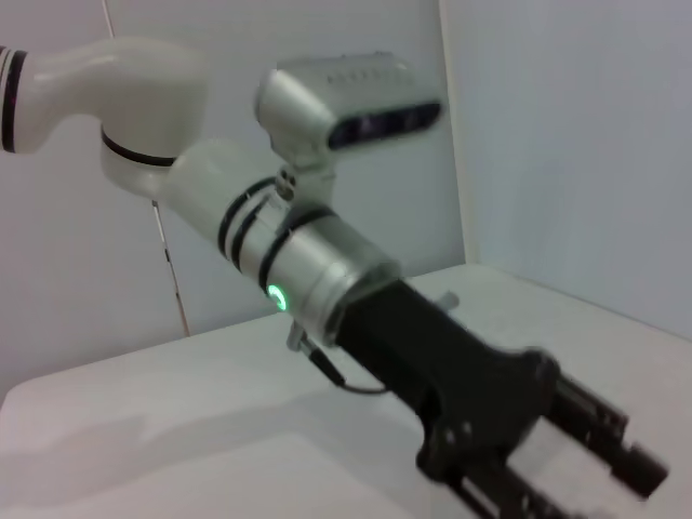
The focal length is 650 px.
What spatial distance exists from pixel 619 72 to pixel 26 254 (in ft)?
1.89

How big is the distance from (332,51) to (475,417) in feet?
1.86

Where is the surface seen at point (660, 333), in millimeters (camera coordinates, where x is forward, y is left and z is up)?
(565, -262, -62)

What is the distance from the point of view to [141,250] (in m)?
0.69

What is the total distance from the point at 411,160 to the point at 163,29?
31.4cm

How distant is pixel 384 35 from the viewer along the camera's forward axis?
752 millimetres

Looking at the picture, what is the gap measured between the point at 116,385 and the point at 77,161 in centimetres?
22.3

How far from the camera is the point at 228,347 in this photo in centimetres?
66.9

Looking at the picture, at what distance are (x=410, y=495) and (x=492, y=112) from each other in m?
0.47

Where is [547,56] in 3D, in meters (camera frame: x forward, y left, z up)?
(0.628, -0.185, 0.195)

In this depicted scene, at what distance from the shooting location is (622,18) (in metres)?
0.54

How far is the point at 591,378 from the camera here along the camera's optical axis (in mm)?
509

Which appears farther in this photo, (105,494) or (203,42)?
(203,42)

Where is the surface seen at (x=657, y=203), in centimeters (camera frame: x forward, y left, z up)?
(54.6, -25.1, 4.7)

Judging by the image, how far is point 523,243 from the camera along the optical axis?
732 mm

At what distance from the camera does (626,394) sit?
0.48 m

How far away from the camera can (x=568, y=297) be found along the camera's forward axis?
0.67 m

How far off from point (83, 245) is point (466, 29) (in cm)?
47.5

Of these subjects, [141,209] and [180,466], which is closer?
[180,466]

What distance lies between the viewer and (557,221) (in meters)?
0.67

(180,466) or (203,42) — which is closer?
(180,466)
